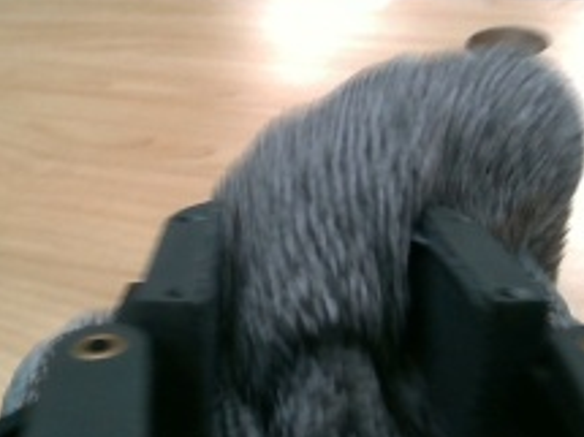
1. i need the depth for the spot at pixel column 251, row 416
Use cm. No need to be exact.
9 cm
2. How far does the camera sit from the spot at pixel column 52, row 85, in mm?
416 mm
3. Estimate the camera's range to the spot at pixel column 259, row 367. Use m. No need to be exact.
0.09 m
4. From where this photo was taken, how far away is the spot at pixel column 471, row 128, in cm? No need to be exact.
11 cm
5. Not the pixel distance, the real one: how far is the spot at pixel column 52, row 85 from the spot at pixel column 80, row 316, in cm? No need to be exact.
24 cm
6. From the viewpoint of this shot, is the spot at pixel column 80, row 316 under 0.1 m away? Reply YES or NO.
NO
